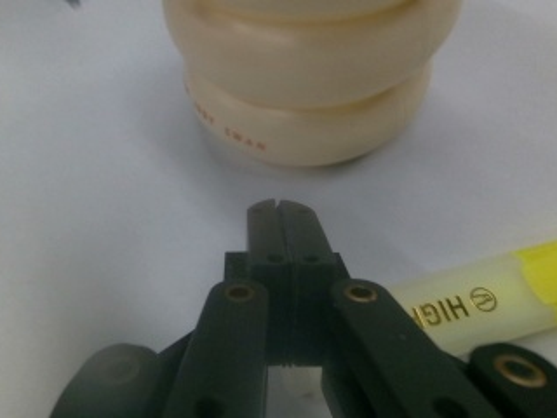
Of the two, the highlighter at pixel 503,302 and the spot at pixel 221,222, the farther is the spot at pixel 221,222.
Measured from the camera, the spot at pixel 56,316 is 12.9 centimetres away.
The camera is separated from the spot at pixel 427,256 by 13.8 centimetres.
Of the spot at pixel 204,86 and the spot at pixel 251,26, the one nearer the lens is the spot at pixel 251,26.
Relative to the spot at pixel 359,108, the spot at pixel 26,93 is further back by 5.5 centimetres.
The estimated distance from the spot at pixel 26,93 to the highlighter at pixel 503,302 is 22.6 centimetres.
